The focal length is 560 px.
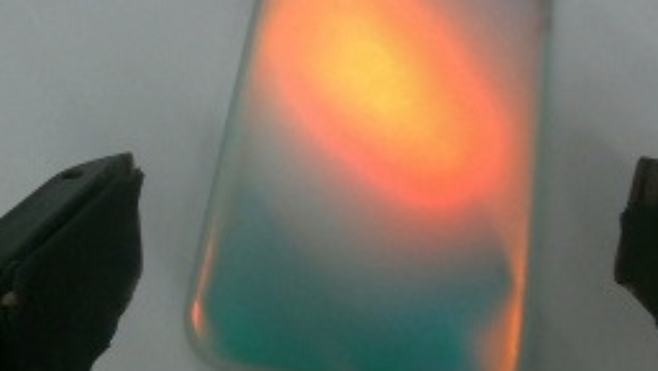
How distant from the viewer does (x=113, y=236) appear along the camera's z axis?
0.266 ft

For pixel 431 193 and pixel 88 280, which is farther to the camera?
pixel 431 193

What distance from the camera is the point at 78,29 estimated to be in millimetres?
144

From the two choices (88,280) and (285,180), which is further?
(285,180)

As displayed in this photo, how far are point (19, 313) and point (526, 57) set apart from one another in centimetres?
13.0

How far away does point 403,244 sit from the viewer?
13.4cm

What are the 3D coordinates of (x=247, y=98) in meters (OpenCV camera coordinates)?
(-0.021, -0.022, 0.141)

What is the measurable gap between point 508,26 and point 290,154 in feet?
0.223

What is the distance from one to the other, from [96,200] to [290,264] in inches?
2.47

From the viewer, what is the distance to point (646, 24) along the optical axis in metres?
0.149

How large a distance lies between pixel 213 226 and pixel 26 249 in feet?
0.231

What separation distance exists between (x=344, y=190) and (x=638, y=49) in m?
0.088

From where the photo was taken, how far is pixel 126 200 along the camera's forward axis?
8.4 cm

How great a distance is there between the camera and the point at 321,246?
0.134m

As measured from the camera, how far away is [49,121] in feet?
0.455

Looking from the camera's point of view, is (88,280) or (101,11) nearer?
(88,280)

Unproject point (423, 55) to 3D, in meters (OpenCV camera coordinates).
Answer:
(0.025, -0.034, 0.145)

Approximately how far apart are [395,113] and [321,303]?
0.165ft

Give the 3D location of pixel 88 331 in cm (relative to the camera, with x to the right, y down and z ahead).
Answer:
(-3.2, 1.9, 7.5)

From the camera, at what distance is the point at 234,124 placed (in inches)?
5.50

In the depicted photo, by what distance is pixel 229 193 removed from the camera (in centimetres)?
13.6
